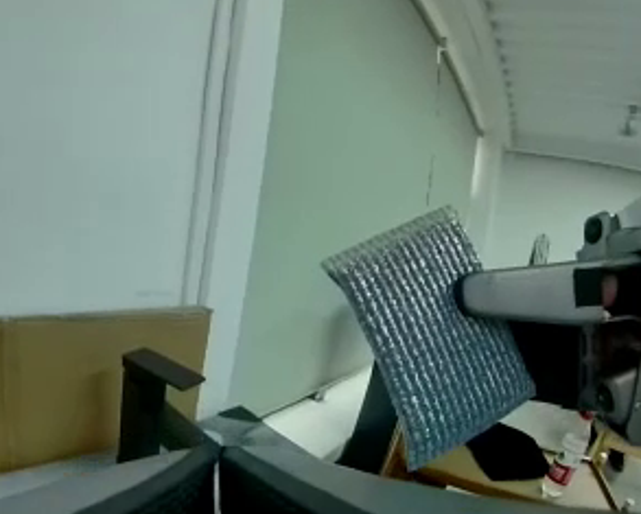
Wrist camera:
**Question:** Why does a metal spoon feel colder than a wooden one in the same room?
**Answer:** Metal conducts heat away from your hand faster than wood does.

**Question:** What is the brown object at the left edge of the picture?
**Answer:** A cardboard box

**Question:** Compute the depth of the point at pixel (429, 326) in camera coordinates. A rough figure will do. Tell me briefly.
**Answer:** 8 inches or so.

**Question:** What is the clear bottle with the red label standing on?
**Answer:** A table

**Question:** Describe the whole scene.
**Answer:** A robot arm on the right is holding up a silvery, padded-looking pouch in a bright room with pale walls and a large covered window or panel. A brown cardboard box is at the left, and a table with a bottle and other items is at the lower right. Dark gripper parts run along the bottom edge of the view.

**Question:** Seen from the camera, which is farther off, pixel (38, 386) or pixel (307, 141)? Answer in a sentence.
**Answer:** Pixel (307, 141) lies farther out.

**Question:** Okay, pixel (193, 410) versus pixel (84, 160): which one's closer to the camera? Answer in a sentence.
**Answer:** Pixel (84, 160) is closest.

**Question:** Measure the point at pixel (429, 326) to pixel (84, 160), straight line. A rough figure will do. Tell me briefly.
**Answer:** Around 16 inches.

